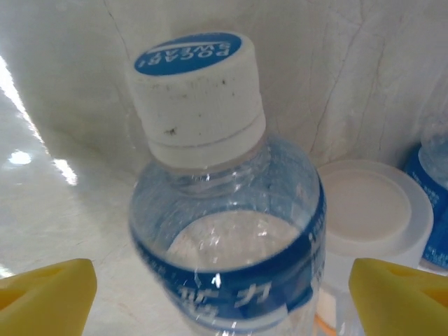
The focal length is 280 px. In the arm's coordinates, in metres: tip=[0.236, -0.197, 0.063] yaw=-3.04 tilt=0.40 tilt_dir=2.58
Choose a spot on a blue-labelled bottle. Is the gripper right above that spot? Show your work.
Blue-labelled bottle: at (203, 248)
Spot straight below the gripper: (222, 272)
Error right in the image ~ -0.007 m
Error up in the image ~ 0.025 m
Image right, in the arm's axes = (cos(yaw), sin(yaw)) = (cos(-3.04), sin(-3.04)) = (-0.995, -0.101)
Image up, in the arm's axes = (-sin(yaw), cos(yaw)) = (0.101, -0.995)
Move = error right * image right + error up * image up = -0.007 * (-0.995, -0.101) + 0.025 * (0.101, -0.995) = (0.009, -0.024) m
Target = tip + move = (0.236, -0.197) + (0.009, -0.024) = (0.245, -0.221) m
Length of the move = sqrt(0.009**2 + (-0.024)**2) = 0.026 m
Lined up (within 0.02 m)? 0.026 >= 0.02, so no
